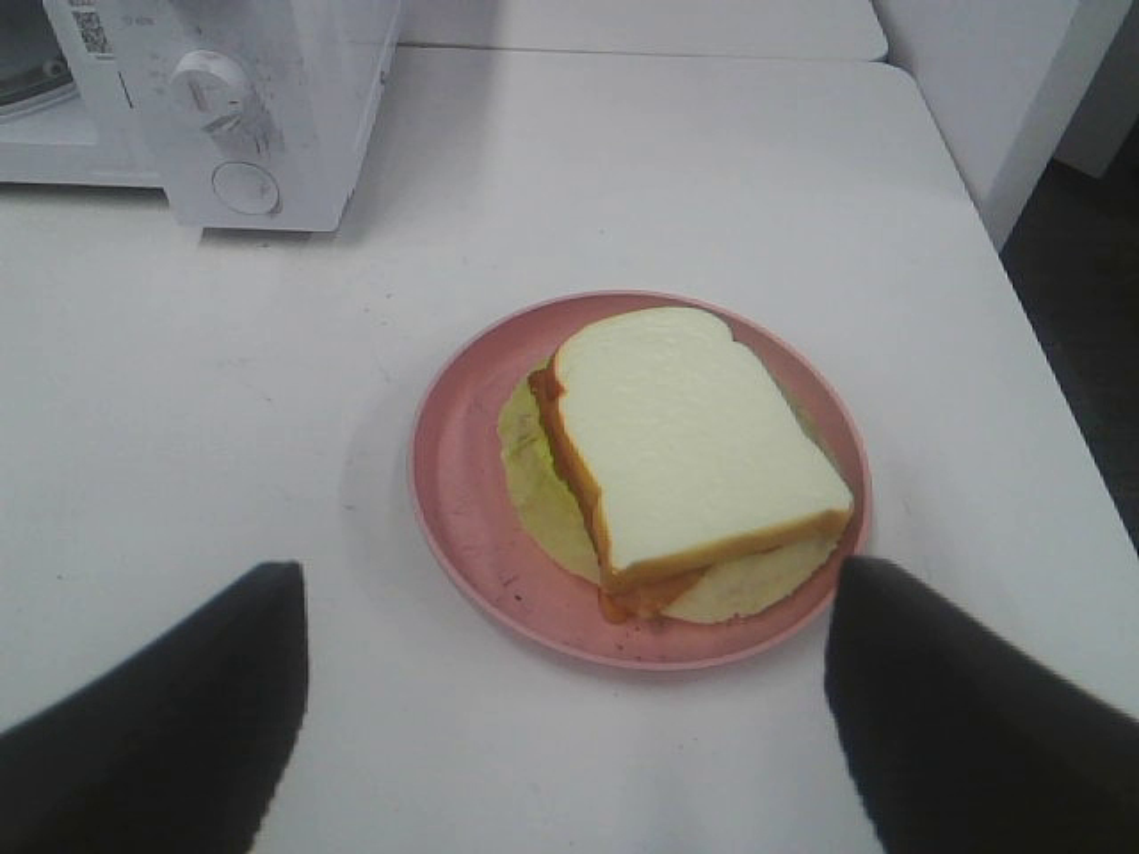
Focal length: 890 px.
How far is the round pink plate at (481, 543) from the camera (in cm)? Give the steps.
Actual size ≈ 20.3 cm
Edges: (411, 480), (869, 480)
Size in pixels = 869 − 411 = 458 px
Distance from the camera = focal length × actual size ÷ size in pixels = 890 × 20.3 ÷ 458 = 39.4 cm
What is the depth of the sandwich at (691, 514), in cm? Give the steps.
Actual size ≈ 14.8 cm
Edges: (569, 338), (759, 611)
Size in pixels = √((759 − 569)² + (611 − 338)²) = 333 px
Distance from the camera = focal length × actual size ÷ size in pixels = 890 × 14.8 ÷ 333 = 39.6 cm
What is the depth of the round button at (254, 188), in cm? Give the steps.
Actual size ≈ 3.5 cm
Edges: (214, 188), (278, 188)
Size in pixels = 278 − 214 = 64 px
Distance from the camera = focal length × actual size ÷ size in pixels = 890 × 3.5 ÷ 64 = 48.7 cm
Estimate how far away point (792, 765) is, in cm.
34.5
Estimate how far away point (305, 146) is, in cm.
47.0
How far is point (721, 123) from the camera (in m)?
0.633
